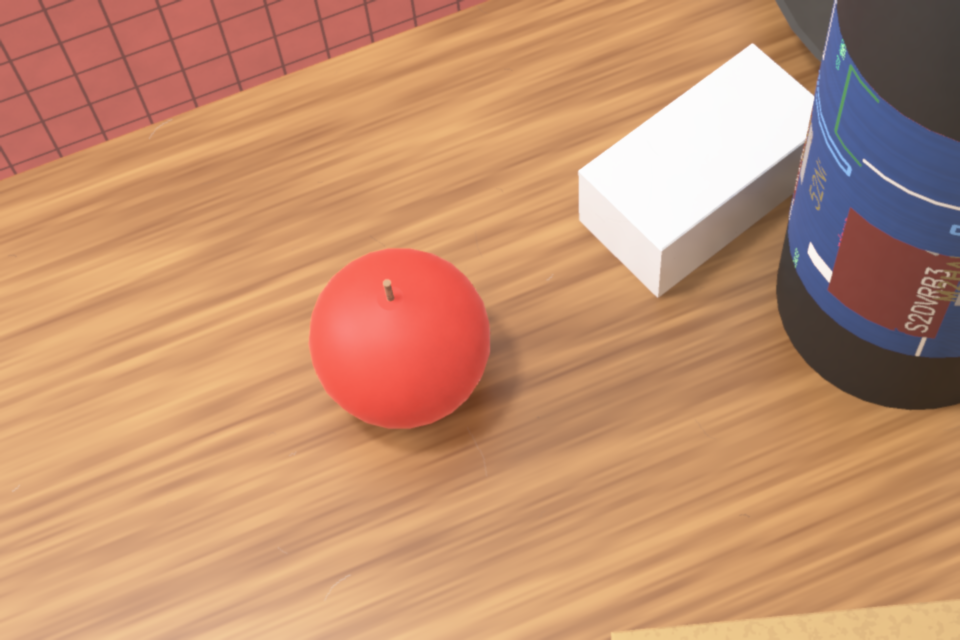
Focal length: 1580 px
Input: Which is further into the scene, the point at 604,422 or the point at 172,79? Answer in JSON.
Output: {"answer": "point at 172,79"}
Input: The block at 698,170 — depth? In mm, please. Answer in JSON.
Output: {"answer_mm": 538}
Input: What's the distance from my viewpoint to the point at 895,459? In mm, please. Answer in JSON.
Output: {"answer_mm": 521}
